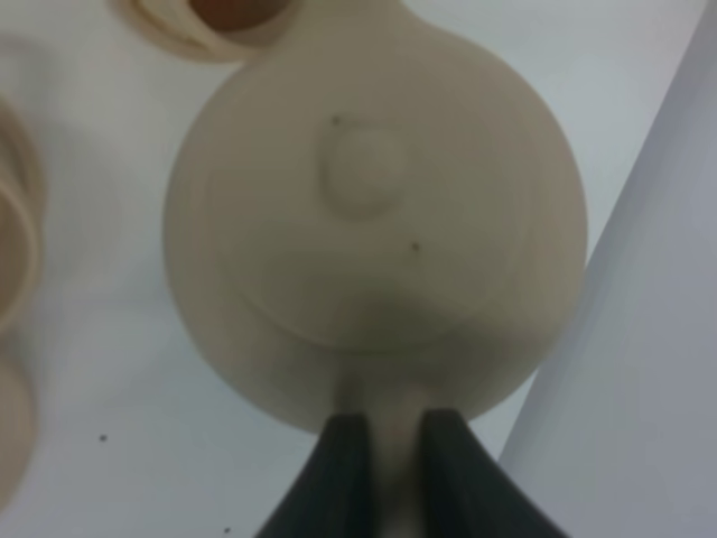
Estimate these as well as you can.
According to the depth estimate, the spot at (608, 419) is four hundred eighteen millimetres from the camera.
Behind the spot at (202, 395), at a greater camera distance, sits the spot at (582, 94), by fifty-eight millimetres.
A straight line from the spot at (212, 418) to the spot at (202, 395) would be fifteen millimetres long.
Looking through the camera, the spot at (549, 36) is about two hundred ninety-five millimetres away.
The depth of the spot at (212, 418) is two hundred eighty-two millimetres.
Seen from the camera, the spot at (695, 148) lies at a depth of three hundred seventy-nine millimetres.
